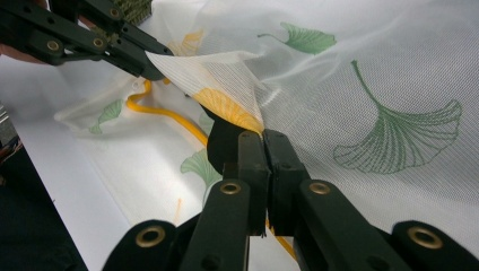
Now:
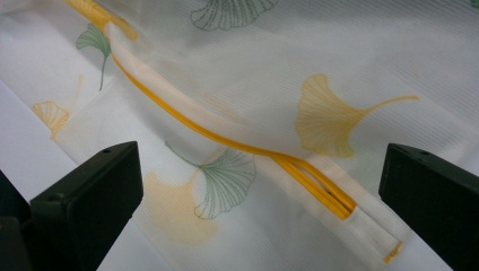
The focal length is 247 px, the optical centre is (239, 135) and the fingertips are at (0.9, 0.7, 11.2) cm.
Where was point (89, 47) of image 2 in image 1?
[191, 173]
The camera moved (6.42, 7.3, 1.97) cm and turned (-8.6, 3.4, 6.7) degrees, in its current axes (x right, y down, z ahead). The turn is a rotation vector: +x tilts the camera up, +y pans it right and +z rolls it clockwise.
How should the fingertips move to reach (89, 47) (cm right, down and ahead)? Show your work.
In image 1: (191, 173)
Lens distortion: small
Without the rotation = (191, 173) rotated by (8.6, -3.4, -6.7) degrees = (179, 142)
Shift in y = 142 − 47 = 95 px
Pixels from centre = 142 − 135 = 7 px
Depth = (focal length × move down − pixels from centre × move ahead) / shift = (247 × 7.3 − 7 × 1.97) / 95 = (1803.1 − 13.79) / 95 = 1789.31 / 95 = 18.8 cm
Right of the camera = (x − centre x) × depth / focal length = (89 − 239) × 18.8 / 247 = -11.4 cm
Down from the camera = (y − centre y) × depth / focal length = (47 − 135) × 18.8 / 247 = -6.7 cm
From the fingertips = (right, down, depth) − fingertips = (-11.4, -6.7, 18.8) − (0.9, 0.7, 11.2) = (-12.3, -7.4, 7.6) cm
If I closed now, would that point be between the fingertips? no
